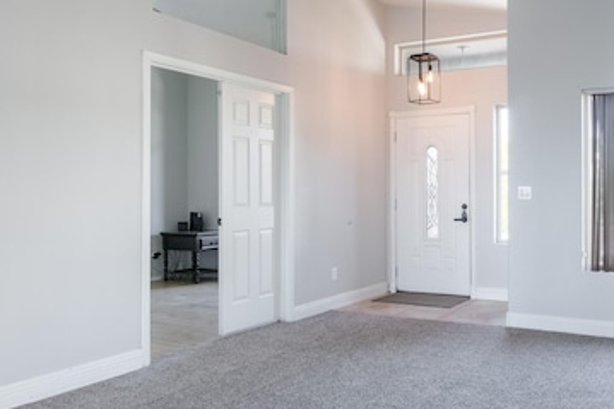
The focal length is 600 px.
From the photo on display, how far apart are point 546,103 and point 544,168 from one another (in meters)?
0.56

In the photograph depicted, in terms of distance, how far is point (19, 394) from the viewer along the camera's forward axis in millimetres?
3650

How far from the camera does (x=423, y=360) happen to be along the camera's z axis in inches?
165

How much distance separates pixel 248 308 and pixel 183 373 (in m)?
1.30

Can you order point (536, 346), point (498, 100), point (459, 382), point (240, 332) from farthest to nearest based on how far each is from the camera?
point (498, 100) → point (240, 332) → point (536, 346) → point (459, 382)

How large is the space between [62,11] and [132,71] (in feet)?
1.82

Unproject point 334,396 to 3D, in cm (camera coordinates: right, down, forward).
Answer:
(17, 113, 353)

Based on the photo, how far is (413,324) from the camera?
537 centimetres

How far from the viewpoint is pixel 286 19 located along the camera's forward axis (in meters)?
5.62

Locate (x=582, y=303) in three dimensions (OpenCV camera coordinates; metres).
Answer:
(2.31, 0.84, 4.74)

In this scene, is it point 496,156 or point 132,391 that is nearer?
point 132,391

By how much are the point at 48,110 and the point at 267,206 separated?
2.22m

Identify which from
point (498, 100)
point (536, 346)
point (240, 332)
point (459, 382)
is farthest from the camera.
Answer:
point (498, 100)

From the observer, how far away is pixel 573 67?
4777 mm

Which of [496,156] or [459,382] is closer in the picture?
[459,382]

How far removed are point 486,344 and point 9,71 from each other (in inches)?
145

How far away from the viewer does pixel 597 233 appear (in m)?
4.74

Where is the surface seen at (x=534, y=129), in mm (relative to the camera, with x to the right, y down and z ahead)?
(1971, -655, 4961)

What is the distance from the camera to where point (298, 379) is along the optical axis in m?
3.90

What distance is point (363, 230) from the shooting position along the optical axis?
6703mm

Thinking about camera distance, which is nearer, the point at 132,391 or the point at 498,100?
the point at 132,391

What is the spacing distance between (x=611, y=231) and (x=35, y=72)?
14.1 feet

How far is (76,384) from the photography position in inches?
154
